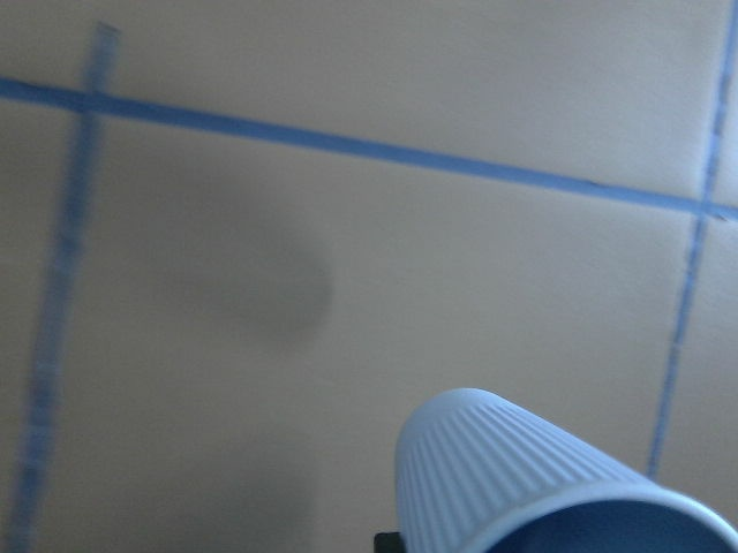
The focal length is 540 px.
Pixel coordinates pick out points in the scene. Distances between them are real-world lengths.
What is the direct line distance between the point at (52, 509) and the point at (632, 425)?
36.2 cm.

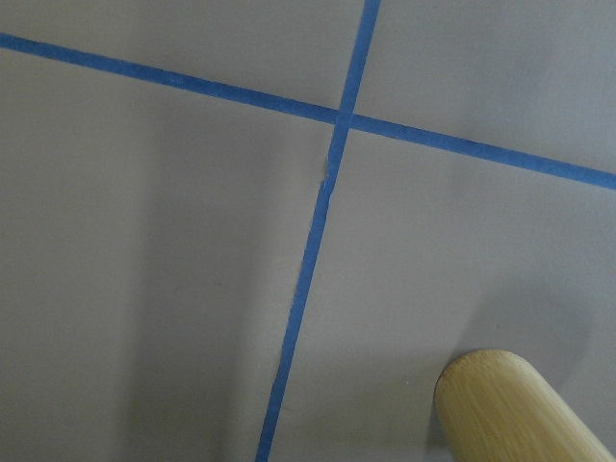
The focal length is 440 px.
What is the direct line distance between the point at (496, 166) and the point at (331, 147)?
11.5 cm.

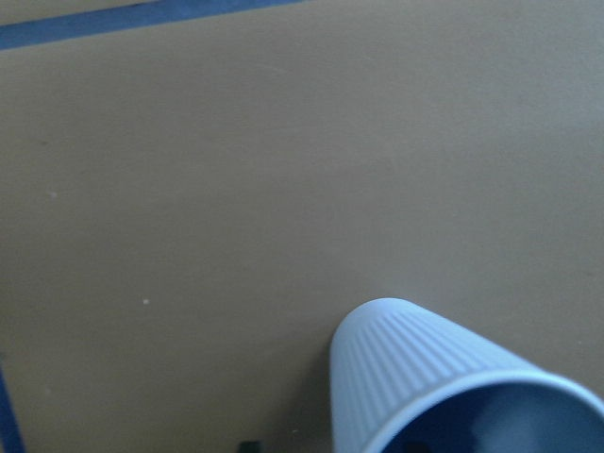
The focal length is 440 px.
What is the direct line distance between the point at (350, 27) and the point at (76, 387)?
21.1 cm.

